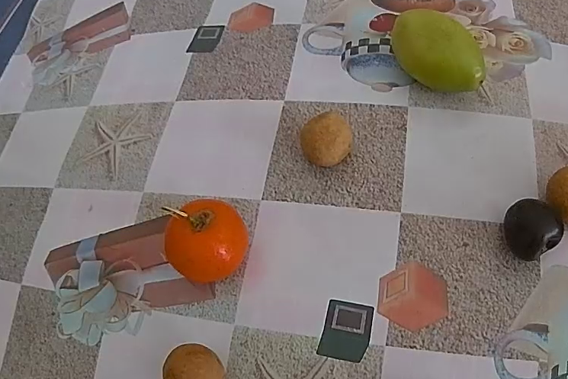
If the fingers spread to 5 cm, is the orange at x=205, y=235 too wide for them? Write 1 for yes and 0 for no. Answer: 0
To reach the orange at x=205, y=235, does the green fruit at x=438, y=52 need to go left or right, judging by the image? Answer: left
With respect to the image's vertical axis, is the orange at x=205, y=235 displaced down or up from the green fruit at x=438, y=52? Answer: down
